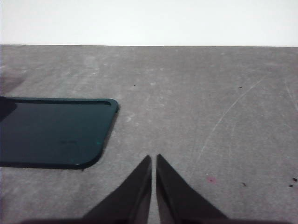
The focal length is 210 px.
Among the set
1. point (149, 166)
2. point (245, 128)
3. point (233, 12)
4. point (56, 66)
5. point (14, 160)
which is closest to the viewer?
point (149, 166)

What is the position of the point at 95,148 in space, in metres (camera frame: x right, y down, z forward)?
(-0.078, 0.051, 0.289)

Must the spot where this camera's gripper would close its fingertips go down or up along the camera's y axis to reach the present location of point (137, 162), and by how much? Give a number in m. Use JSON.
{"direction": "down", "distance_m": 0.037}

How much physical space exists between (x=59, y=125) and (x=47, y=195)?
0.127 metres

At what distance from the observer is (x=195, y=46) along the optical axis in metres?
0.672

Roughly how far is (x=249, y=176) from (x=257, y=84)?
10.29 inches

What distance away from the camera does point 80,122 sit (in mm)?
343

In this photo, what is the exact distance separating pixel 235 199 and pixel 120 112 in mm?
226

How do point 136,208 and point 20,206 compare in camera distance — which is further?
point 20,206

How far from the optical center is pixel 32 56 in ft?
2.032

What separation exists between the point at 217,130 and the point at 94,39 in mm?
539

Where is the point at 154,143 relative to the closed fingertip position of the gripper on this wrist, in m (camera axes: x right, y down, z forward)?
(0.002, 0.017, 0.178)

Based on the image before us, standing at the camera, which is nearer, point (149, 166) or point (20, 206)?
point (149, 166)

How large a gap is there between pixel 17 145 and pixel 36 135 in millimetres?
28

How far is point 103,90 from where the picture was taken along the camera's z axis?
440mm

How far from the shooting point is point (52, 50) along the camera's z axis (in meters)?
0.663

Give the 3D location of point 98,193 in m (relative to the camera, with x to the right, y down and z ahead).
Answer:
(-0.061, 0.092, 0.236)

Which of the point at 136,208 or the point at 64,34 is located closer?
the point at 136,208

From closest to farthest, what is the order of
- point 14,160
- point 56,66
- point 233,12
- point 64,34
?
point 14,160
point 56,66
point 233,12
point 64,34

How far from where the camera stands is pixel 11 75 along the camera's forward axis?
0.512 metres

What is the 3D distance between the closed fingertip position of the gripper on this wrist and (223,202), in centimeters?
14.2

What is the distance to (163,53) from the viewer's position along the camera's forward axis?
625mm

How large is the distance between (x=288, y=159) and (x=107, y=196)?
0.276m

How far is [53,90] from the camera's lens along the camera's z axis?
0.443m

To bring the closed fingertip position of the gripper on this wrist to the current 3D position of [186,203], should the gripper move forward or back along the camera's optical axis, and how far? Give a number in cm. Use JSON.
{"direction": "back", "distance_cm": 5.0}

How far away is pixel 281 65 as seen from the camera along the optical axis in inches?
20.97

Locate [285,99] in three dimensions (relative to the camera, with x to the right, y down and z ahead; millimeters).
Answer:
(250, -23, 399)
